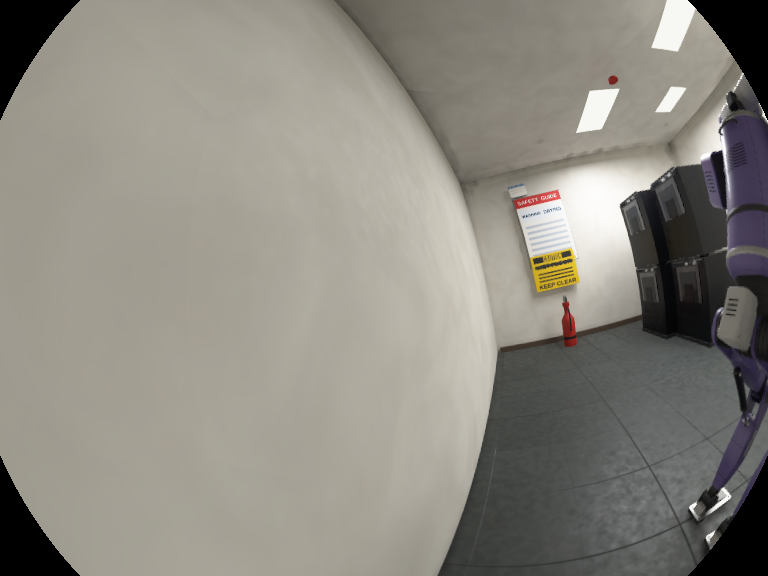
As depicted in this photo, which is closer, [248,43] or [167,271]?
[167,271]

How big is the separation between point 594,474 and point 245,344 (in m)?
1.476

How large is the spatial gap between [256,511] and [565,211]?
430.9 cm

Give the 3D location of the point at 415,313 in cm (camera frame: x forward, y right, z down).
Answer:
(69.1, 8.7, 7.0)

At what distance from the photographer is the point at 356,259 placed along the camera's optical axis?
0.474 meters

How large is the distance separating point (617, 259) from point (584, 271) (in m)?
0.645

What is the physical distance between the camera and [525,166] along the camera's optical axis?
324.8 cm

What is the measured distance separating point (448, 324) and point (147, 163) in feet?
3.362

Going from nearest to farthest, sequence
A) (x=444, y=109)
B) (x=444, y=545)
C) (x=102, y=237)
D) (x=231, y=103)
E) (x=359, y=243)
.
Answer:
1. (x=102, y=237)
2. (x=231, y=103)
3. (x=359, y=243)
4. (x=444, y=545)
5. (x=444, y=109)

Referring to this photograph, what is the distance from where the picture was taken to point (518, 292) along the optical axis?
3418mm

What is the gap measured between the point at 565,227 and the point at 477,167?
1585 mm

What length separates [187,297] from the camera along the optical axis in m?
0.186

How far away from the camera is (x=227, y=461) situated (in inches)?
6.79

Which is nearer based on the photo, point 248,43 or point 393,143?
point 248,43

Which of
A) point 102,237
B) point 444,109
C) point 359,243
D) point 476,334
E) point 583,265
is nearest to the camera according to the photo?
point 102,237

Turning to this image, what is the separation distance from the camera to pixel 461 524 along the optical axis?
70.9 cm

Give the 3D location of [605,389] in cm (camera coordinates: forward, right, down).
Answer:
(133.8, 175.6, 80.5)

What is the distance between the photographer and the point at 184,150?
18.8 centimetres

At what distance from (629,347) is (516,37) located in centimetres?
318.1

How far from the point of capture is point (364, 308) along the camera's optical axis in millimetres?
464

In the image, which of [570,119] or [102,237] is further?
[570,119]

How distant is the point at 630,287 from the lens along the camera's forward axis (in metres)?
2.537

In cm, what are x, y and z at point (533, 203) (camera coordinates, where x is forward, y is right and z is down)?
(317.8, 223.8, -126.5)
